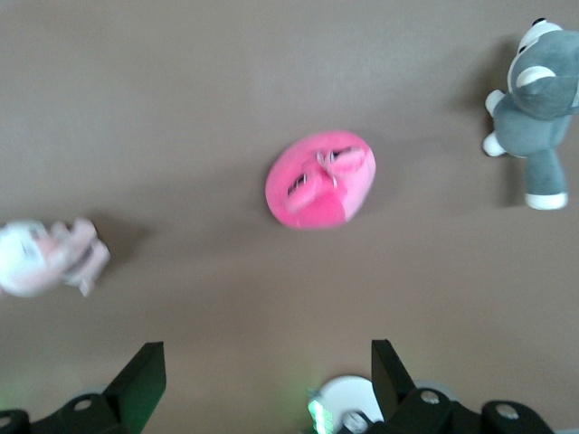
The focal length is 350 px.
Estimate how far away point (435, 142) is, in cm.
62.6
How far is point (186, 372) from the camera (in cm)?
79.4
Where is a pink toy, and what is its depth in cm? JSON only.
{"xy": [318, 184], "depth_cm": 47.7}
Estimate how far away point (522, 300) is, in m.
0.713
